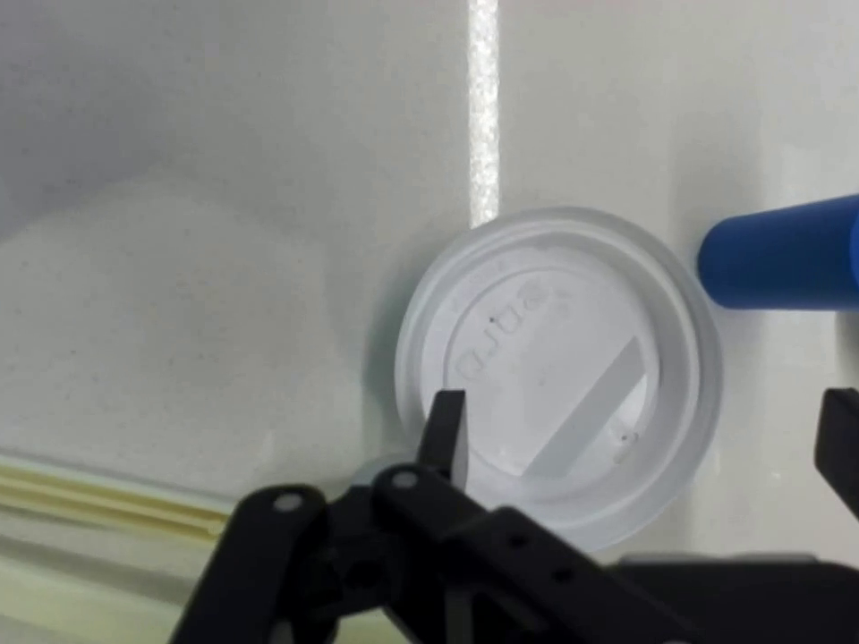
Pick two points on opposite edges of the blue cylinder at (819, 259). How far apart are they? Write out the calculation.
Physical size ≈ 2.7 cm
Edge pixels: (809, 203), (829, 309)
Size in pixels = √((829 − 809)² + (309 − 203)²) = 108 px
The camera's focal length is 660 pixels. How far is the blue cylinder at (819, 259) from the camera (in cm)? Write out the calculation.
Distance from the camera = focal length × physical size ÷ size in pixels = 660 × 2.7 ÷ 108 = 16.5 cm
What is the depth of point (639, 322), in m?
0.20
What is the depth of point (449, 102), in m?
0.18
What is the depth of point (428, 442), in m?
0.13
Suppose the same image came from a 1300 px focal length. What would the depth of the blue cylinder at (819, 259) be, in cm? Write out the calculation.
Distance from the camera = focal length × physical size ÷ size in pixels = 1300 × 2.7 ÷ 108 = 32.5 cm
